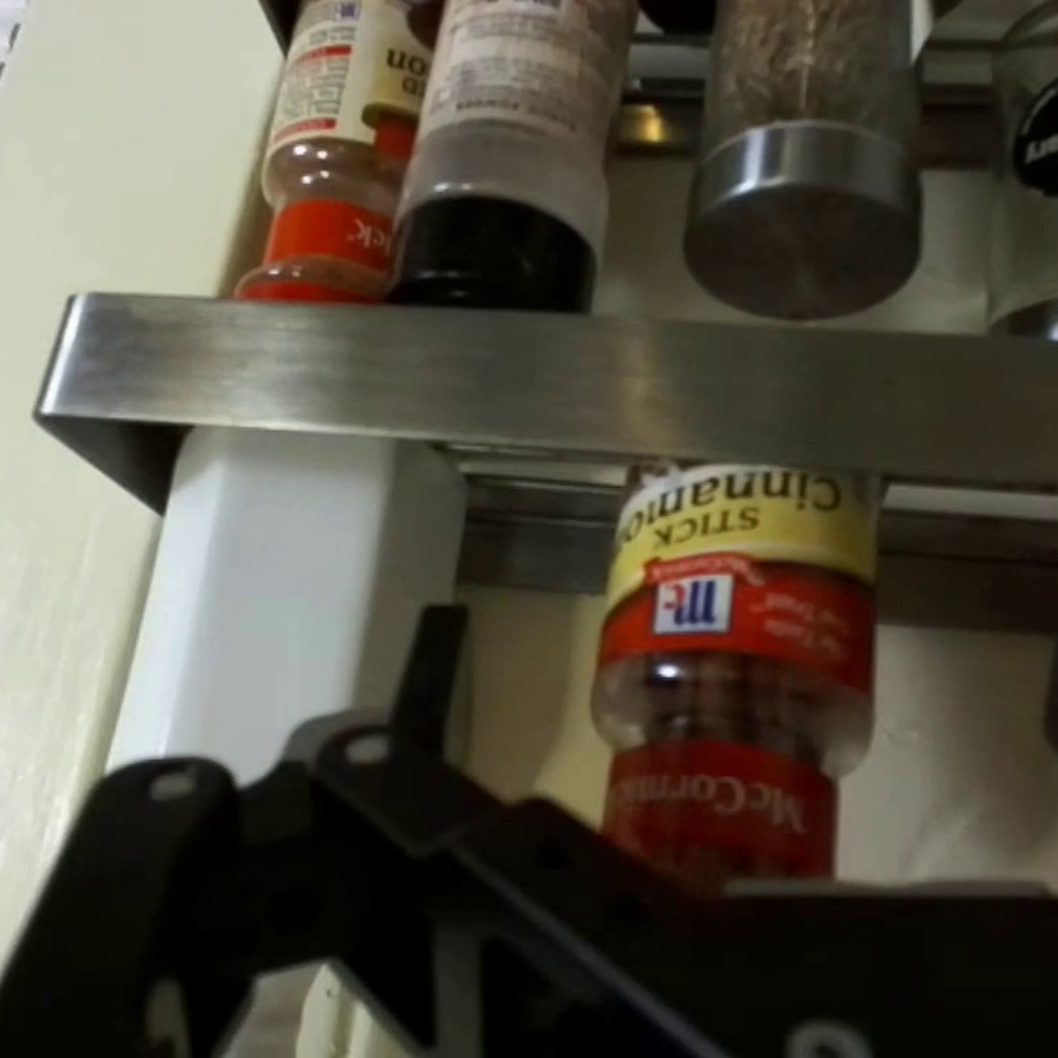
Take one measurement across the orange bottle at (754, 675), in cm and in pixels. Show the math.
Real size ≈ 4.3 cm
Opposite edges: (596, 673), (875, 677)
Apparent size = √((875 - 596)² + (677 - 673)²) = 279 px
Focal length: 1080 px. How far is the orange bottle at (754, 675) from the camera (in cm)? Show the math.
Depth = focal length × real size / apparent size = 1080 × 4.3 / 279 = 16.6 cm
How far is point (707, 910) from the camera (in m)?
0.085
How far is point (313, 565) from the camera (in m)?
0.195
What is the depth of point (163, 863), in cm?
9.6
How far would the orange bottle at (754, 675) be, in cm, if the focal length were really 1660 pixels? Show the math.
Depth = focal length × real size / apparent size = 1660 × 4.3 / 279 = 25.6 cm
